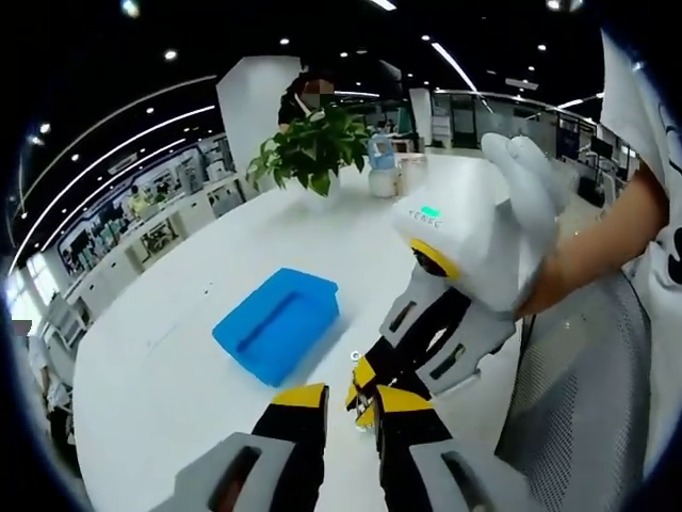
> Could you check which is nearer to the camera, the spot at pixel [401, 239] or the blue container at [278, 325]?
The blue container at [278, 325].
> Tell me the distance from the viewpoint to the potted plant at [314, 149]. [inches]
19.9 inches.
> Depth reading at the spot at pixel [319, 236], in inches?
22.0 inches.
